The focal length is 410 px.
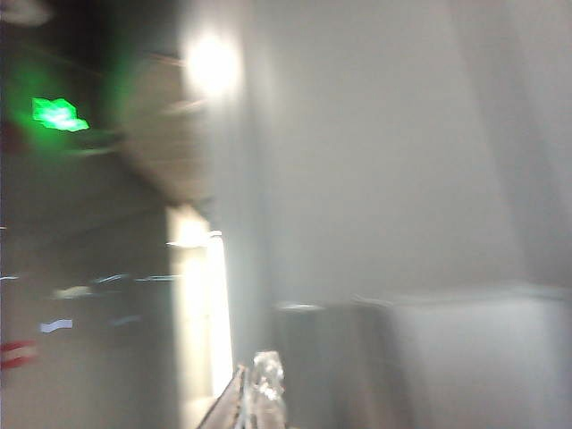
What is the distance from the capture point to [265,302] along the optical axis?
340 millimetres

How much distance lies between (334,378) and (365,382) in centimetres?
2.5

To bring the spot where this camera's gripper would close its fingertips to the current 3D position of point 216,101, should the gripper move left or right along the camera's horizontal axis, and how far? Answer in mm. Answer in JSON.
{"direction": "left", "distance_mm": 66}

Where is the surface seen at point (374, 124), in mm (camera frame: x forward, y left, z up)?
(306, -62, 67)

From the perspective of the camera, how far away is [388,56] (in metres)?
0.308

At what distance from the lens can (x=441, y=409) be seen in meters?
0.234

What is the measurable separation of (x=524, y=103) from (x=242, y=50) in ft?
0.855

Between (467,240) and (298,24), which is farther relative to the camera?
(298,24)

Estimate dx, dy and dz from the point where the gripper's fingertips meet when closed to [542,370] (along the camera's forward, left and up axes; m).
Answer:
(0.113, -0.138, -0.044)

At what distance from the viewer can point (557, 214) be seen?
0.229 meters

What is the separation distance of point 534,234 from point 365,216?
0.351 feet

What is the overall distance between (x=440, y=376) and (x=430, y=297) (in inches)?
1.81

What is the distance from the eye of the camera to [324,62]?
34.3 cm

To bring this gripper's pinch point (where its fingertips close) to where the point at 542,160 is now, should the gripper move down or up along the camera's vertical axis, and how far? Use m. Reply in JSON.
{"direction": "up", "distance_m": 0.068}

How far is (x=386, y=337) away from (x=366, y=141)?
0.465 ft

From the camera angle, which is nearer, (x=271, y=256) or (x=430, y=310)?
(x=430, y=310)

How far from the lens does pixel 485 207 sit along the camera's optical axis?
0.252 m

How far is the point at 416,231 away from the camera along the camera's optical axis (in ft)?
0.902

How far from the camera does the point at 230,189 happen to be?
378 mm

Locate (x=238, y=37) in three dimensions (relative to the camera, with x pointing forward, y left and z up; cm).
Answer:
(40.7, 5.3, 17.5)

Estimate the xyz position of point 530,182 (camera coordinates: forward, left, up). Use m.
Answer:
(0.239, -0.140, 0.018)

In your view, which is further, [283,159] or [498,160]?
[283,159]

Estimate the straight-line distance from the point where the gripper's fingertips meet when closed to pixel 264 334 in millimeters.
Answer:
248

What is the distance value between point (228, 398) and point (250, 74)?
1.158 ft

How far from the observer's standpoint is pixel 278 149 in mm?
357
